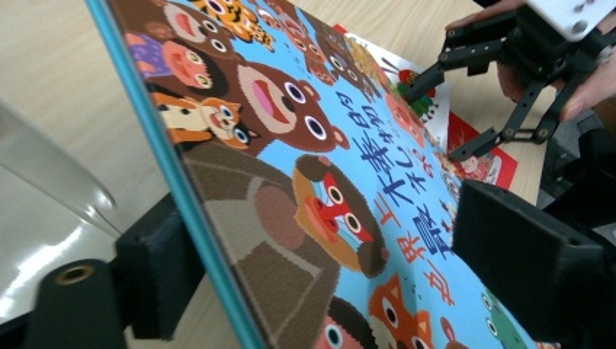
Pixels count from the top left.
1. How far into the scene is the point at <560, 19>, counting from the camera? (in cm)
Approximately 20.3 cm
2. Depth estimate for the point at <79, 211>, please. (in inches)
Approximately 8.1 in
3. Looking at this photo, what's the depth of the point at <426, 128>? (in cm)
Approximately 30.0 cm
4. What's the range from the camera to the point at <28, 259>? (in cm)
Approximately 18.7 cm
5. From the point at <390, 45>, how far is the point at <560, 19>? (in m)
Approximately 0.190 m
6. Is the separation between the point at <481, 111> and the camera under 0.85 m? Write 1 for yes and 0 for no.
1
